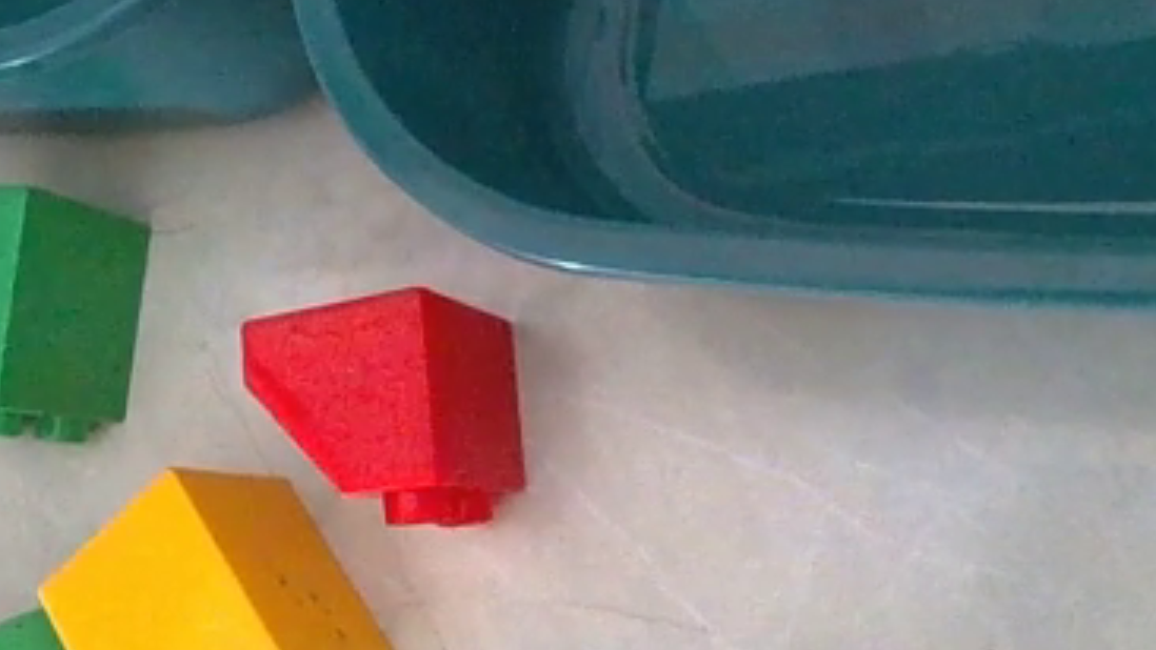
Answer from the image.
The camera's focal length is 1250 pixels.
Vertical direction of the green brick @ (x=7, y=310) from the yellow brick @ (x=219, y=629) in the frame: up
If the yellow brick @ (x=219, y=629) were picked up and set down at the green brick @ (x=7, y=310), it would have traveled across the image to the left.
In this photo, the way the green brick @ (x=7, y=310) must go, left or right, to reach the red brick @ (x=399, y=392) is right.
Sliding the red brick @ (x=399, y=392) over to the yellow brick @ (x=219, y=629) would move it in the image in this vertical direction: down.
